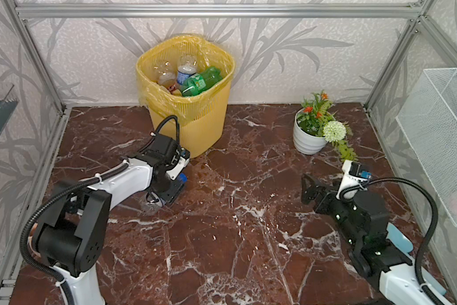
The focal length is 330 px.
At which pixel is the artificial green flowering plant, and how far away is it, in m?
(317, 118), 0.991 m
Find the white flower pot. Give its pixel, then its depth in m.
(308, 143), 1.029 m
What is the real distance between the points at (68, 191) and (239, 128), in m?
0.760
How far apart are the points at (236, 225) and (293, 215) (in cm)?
17.1
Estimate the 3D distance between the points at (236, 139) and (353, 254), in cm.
56.1
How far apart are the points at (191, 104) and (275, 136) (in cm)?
40.9
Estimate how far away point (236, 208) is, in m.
0.966
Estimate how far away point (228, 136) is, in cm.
114.2
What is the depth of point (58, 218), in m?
0.505
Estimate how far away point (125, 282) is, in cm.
83.4
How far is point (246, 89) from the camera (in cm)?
122.1
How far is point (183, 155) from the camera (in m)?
0.898
